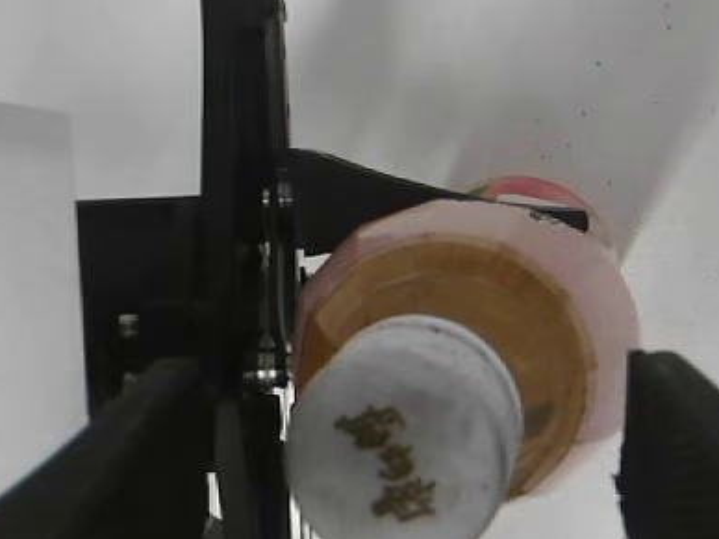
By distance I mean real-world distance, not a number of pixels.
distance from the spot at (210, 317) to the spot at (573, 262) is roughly 7.6 cm
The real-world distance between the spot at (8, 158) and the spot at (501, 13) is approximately 21.2 cm.
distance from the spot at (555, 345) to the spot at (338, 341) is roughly 3.8 cm
